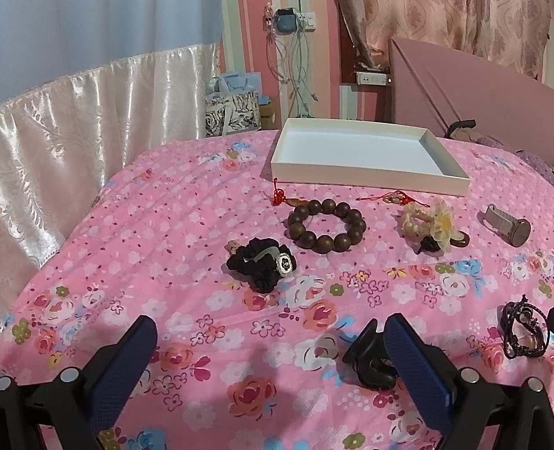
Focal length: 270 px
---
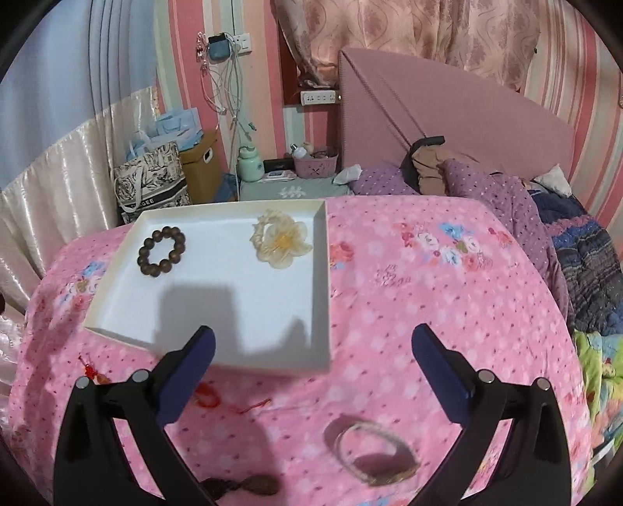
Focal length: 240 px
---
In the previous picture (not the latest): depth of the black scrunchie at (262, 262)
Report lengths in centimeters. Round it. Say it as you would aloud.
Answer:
Twenty-six centimetres
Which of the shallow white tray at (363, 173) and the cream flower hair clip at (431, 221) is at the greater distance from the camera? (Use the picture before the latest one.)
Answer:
The shallow white tray
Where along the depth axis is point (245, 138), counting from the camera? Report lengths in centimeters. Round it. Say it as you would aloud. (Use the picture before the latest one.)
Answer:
Fifty-four centimetres
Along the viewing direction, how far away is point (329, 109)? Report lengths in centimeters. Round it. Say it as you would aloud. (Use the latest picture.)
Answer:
Ninety-one centimetres
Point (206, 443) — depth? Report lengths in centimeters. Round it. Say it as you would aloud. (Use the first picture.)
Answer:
Fifteen centimetres
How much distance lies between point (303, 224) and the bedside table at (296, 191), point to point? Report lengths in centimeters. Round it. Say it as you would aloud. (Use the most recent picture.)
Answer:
Sixty-four centimetres
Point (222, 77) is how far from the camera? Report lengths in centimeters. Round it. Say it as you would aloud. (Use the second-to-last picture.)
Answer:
One hundred eleven centimetres
